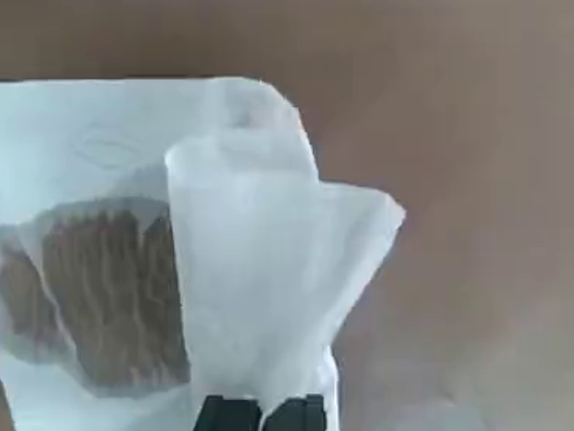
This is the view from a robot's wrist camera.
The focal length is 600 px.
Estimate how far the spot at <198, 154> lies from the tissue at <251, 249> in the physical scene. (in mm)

28

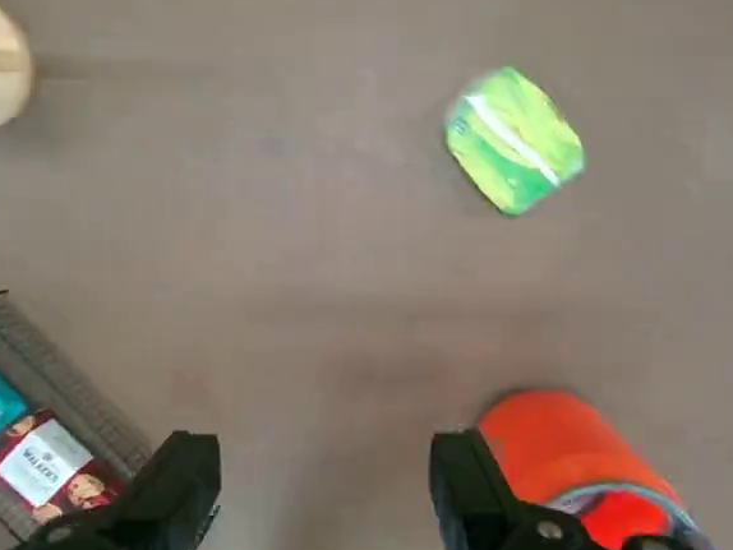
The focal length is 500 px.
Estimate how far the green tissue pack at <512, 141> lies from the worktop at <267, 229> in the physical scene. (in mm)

294

